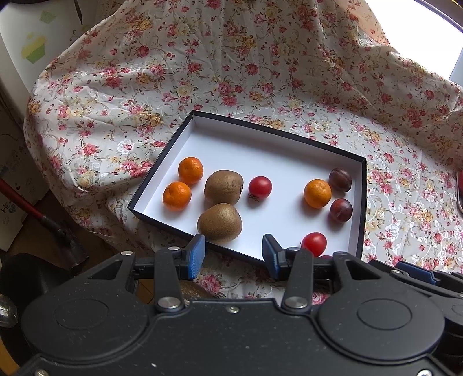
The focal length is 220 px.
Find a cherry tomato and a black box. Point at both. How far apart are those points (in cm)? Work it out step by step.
Cherry tomato: pixel (260, 187), depth: about 29.8 cm
Black box: pixel (361, 203), depth: about 28.0 cm
Gap across the image: about 15.3 cm
Depth gap = 29.8 - 28.0 = 1.8 cm
Total distance = sqrt(gap across the image^2 + depth gap^2) = sqrt(15.3^2 + 1.8^2) = 15.4 cm
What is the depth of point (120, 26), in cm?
27.2
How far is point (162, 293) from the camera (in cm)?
6.5
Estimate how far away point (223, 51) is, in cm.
37.5
